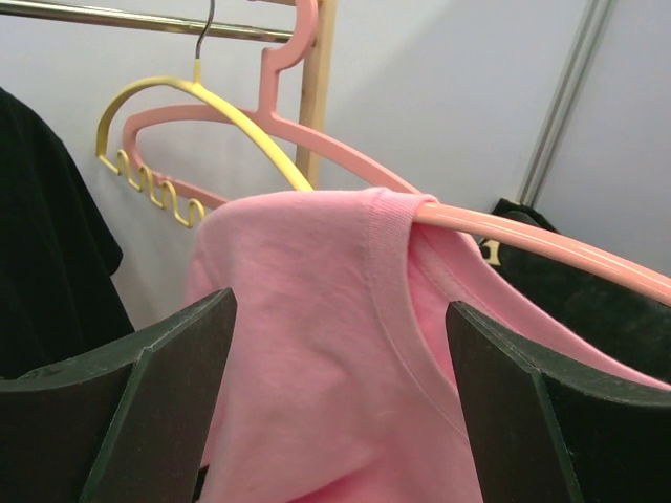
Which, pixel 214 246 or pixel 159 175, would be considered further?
pixel 159 175

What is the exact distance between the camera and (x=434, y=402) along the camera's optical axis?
196 mm

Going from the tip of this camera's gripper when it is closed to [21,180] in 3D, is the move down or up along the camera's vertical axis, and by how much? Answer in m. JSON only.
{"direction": "up", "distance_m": 0.071}

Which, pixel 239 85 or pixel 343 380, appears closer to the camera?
pixel 343 380

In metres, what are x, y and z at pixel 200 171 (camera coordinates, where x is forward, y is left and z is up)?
(0.535, 0.185, 0.110)

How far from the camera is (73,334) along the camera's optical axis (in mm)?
324

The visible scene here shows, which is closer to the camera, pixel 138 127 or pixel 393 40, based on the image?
pixel 138 127

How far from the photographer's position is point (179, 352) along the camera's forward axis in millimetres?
100

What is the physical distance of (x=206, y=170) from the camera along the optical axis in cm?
53.7

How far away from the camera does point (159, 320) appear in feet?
2.014

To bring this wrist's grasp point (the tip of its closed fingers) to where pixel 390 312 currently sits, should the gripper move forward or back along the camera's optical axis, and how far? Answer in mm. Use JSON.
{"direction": "forward", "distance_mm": 31}

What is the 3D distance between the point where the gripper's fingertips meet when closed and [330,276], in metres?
0.045

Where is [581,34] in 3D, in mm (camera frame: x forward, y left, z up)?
(668, -396, 366)

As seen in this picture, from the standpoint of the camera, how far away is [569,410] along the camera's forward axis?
68 mm

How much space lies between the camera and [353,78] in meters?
0.561

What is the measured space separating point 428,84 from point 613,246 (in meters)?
0.413

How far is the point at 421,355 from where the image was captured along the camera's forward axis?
183 millimetres

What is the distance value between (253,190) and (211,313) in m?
0.474

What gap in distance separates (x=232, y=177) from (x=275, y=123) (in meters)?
0.232

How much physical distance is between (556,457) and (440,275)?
100 mm

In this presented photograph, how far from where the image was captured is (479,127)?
69.0 cm

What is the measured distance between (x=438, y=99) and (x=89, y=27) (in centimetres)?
46.3

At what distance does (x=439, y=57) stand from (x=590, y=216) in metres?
0.384

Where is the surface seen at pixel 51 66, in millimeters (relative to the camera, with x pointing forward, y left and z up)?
(421, 302, 196)

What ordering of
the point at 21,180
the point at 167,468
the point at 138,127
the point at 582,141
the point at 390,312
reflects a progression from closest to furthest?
the point at 167,468 < the point at 390,312 < the point at 21,180 < the point at 138,127 < the point at 582,141

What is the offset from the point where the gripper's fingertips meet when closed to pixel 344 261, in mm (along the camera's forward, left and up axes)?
(34, -2, 16)

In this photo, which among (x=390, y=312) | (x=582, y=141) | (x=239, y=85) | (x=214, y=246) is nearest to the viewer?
(x=390, y=312)
